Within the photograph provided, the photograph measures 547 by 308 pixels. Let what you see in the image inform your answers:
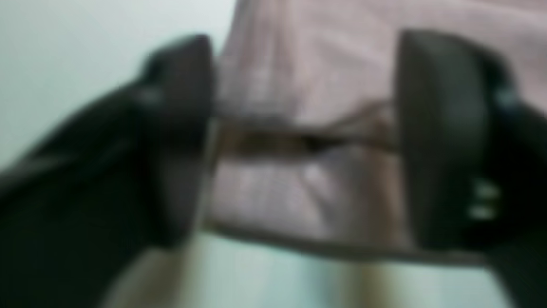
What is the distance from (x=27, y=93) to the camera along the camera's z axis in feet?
0.527

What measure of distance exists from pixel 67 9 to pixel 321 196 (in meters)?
0.097

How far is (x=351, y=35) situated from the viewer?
0.152m

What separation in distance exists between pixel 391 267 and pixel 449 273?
1.9cm

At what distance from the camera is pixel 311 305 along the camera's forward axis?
166mm

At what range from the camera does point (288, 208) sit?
6.40 inches

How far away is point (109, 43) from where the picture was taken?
0.163 metres

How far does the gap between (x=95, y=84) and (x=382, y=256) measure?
10.4 cm

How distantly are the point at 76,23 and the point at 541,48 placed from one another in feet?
0.499

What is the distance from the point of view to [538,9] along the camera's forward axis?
0.552ft

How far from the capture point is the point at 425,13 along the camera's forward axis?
6.28 inches

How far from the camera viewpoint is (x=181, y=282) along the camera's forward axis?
0.165 m

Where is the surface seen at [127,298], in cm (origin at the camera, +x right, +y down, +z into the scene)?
(-4.3, 4.3, 16.5)

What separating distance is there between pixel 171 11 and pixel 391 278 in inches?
4.32

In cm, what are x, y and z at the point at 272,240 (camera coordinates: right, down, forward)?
(0.0, 2.6, 16.4)

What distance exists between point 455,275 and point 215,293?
76 mm

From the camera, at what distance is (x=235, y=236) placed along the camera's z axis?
0.164m

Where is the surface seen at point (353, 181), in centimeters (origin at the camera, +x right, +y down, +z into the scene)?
(2.5, 0.8, 16.1)
